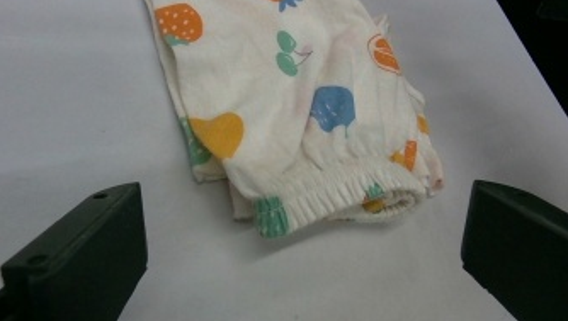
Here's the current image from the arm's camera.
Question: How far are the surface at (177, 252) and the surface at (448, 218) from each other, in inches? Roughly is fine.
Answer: 7 in.

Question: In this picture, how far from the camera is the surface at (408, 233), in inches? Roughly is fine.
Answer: 8 in.

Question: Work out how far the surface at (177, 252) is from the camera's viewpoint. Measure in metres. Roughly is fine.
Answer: 0.13 m.

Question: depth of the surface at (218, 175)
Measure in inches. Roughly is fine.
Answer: 6 in.

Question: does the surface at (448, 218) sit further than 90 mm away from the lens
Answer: Yes.

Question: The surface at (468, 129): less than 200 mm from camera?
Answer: No.

